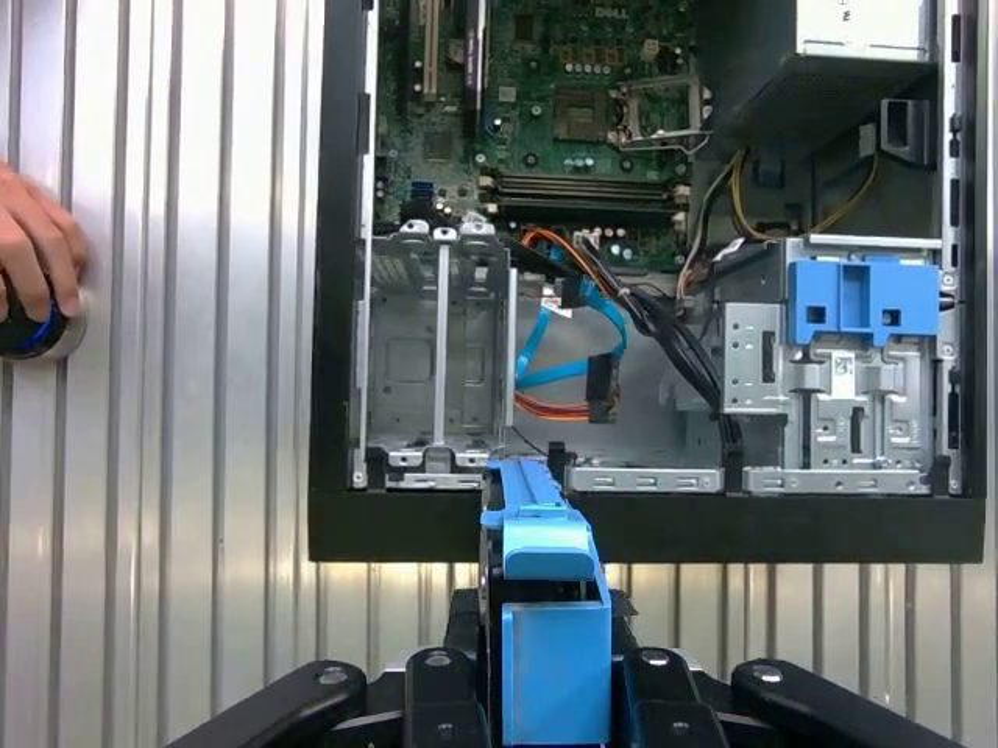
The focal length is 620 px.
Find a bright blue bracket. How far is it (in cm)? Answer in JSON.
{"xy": [878, 296], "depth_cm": 32.9}
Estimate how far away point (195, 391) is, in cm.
47.4
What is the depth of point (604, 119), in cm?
47.7
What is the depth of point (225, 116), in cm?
48.1
